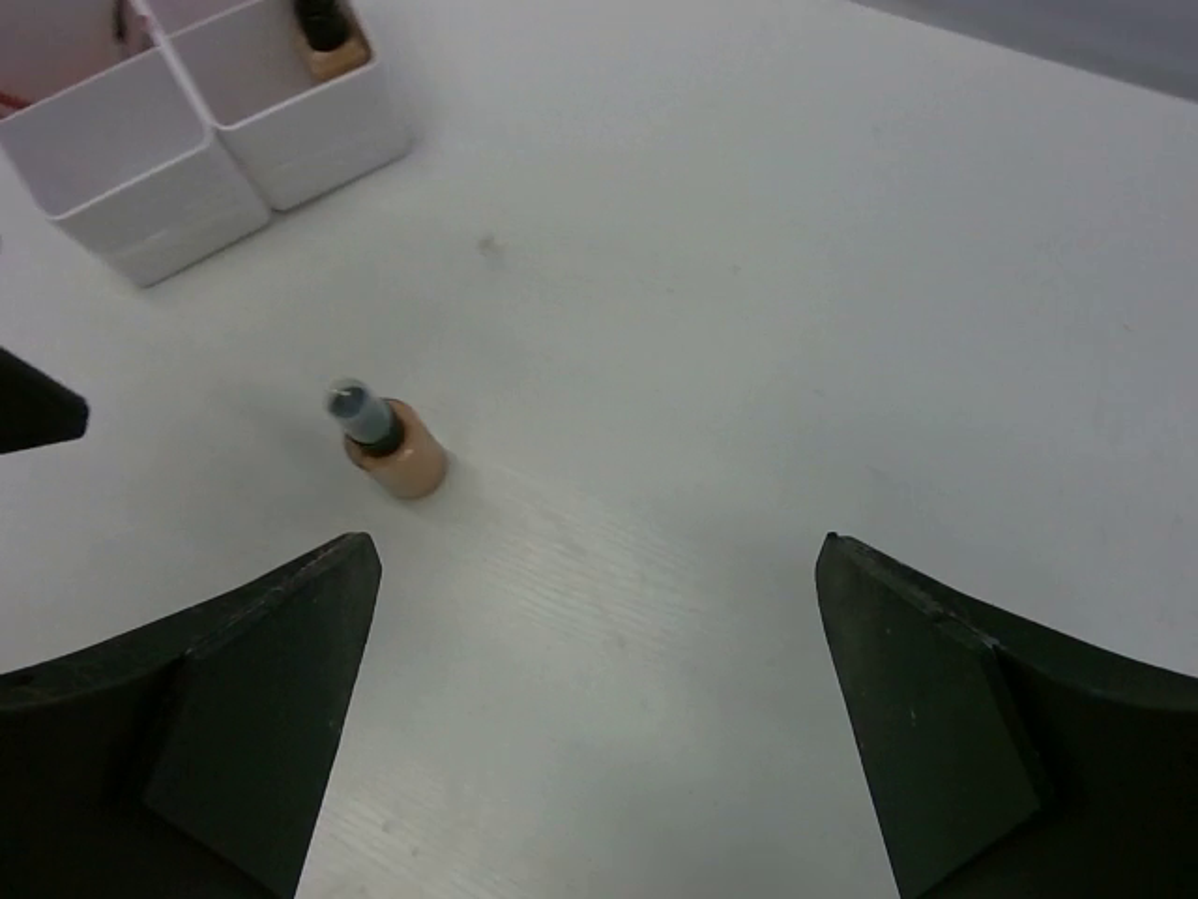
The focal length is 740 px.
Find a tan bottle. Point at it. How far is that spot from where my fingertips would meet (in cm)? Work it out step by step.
Where the fingertips would meet: at (592, 550), depth ≈ 14.9 cm
Tan bottle: at (394, 448), depth ≈ 33.6 cm
Ahead = object depth - fingertip depth = 33.6 - 14.9 = 18.7 cm
Right of the fingertips ≈ -9.1 cm
Down from the fingertips ≈ -2.0 cm
Distance = sqrt(ahead^2 + right^2 + down^2) = sqrt(18.7^2 + (-9.1)^2 + (-2.0)^2) = 20.9 cm
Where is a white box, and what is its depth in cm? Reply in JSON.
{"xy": [115, 150], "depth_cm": 39.2}
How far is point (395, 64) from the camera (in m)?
0.473
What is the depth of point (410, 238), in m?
0.431
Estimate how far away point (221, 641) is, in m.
0.090
